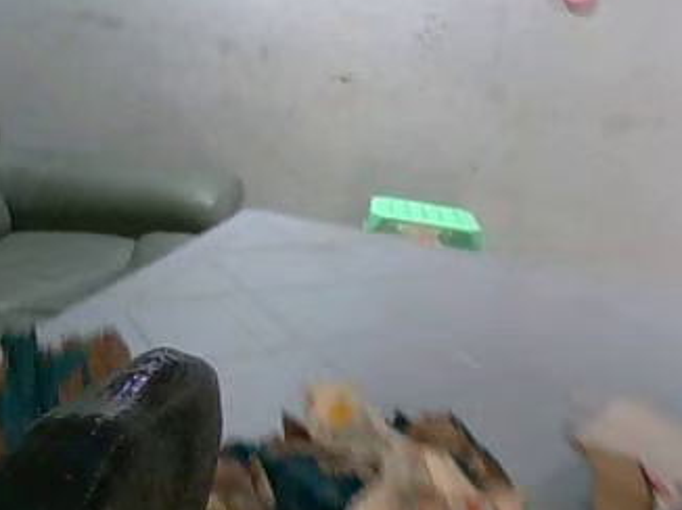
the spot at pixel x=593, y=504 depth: 42 cm.
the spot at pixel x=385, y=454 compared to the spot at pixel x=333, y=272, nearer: The spot at pixel x=385, y=454.
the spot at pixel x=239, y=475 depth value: 38 cm.
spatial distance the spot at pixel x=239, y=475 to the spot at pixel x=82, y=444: 31 cm.
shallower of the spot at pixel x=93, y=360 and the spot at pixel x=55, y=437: The spot at pixel x=55, y=437.
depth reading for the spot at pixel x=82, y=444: 7 cm.
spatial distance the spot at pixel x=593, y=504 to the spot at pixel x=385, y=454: 15 cm.
